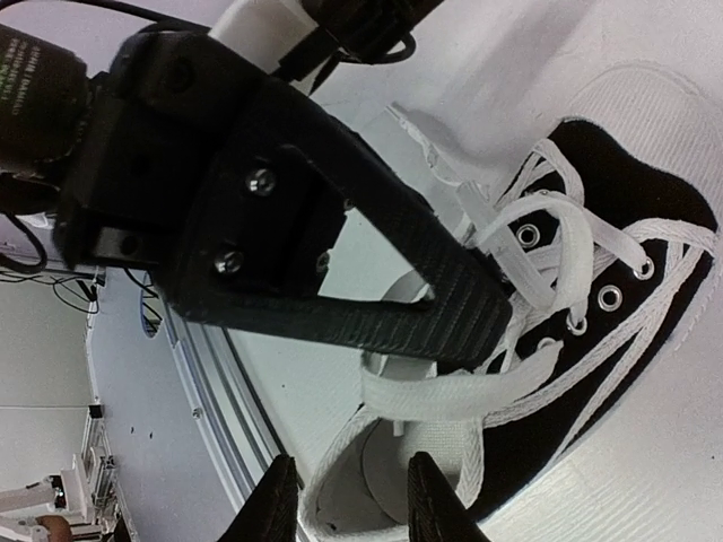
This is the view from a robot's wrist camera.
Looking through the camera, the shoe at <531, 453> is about 4 inches away.
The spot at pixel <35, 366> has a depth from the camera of 47 inches.
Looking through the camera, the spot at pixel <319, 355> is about 10 inches away.
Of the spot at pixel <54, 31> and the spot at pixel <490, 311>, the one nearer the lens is the spot at pixel <490, 311>.
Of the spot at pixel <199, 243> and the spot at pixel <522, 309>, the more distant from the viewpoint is the spot at pixel <522, 309>.
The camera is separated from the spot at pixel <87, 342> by 30 inches.
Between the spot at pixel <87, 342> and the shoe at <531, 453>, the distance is 38 inches.
